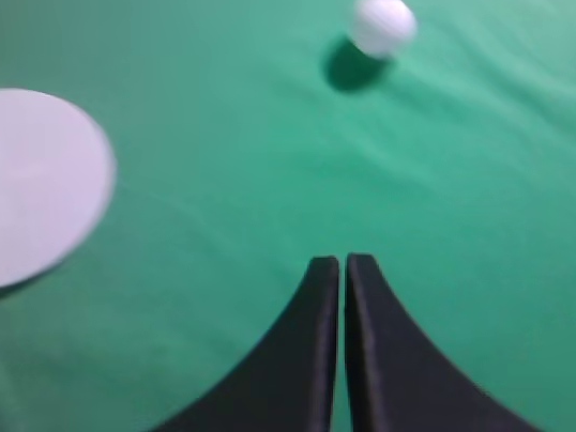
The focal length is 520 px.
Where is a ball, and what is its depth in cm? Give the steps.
Position in the image: (384, 25)
Endpoints: (357, 47), (403, 1)
Span in pixels = √((403 - 357)² + (47 - 1)²) = 65 px
Real span ≈ 3.9 cm
Depth = focal length · real span / span in pixels = 520 · 3.9 / 65 = 31.2 cm
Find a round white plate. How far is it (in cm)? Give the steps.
Position in the image: (54, 159)
Endpoints: (54, 97), (54, 264)
Span in pixels = 264 - 97 = 167 px
Real span ≈ 9.7 cm
Depth = focal length · real span / span in pixels = 520 · 9.7 / 167 = 30.2 cm
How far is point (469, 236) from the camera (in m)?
0.291
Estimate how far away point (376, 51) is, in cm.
32.9
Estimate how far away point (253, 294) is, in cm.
27.4
